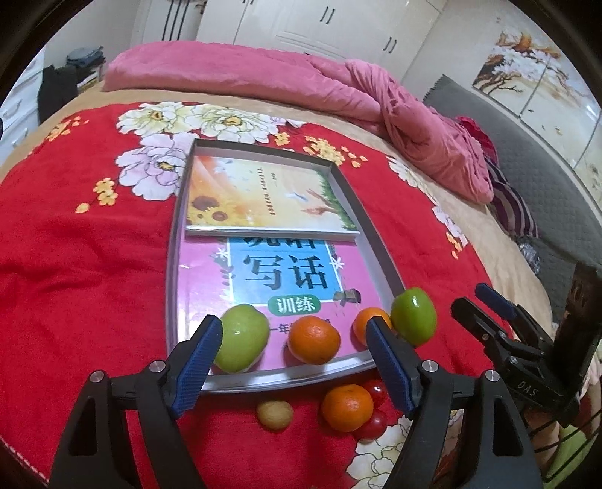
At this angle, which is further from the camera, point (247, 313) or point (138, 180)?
point (138, 180)

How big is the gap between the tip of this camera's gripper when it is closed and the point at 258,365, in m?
0.066

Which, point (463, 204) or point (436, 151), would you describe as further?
point (463, 204)

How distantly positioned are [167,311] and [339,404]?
0.140 m

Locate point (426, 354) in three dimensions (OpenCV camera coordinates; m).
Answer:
(0.151, 0.112, 0.222)

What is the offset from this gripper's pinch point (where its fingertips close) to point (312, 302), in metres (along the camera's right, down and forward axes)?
(0.016, 0.007, 0.087)

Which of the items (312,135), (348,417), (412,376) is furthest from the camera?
(312,135)

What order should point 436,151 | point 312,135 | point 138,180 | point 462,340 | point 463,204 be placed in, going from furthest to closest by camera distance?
point 463,204
point 436,151
point 312,135
point 462,340
point 138,180

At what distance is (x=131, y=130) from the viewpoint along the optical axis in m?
0.261

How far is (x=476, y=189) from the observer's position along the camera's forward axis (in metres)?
0.631

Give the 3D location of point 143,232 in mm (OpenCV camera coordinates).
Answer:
(-148, -25, 189)

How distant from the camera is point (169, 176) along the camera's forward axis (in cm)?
24.6

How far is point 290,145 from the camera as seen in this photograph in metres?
0.381

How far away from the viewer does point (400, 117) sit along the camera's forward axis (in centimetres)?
55.4

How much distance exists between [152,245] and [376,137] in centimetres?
74.2

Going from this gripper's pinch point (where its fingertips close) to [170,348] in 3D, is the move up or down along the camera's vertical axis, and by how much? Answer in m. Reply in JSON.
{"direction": "down", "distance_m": 0.023}

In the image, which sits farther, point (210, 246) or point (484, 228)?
point (484, 228)

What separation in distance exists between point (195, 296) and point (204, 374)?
0.105m

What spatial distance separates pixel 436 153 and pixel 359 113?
0.942ft

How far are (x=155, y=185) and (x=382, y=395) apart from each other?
1.065 feet

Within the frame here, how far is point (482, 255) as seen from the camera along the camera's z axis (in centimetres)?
44.8

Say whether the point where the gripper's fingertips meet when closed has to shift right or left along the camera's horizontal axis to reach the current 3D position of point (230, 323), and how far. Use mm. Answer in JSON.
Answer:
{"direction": "left", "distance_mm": 42}

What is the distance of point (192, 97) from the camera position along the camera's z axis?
43.8 cm

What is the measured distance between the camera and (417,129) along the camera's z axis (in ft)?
1.764

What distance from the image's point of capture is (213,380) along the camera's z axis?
144 mm

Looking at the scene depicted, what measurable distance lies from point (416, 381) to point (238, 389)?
0.343 ft

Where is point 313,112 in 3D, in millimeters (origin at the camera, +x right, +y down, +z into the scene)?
(52, -445, 611)
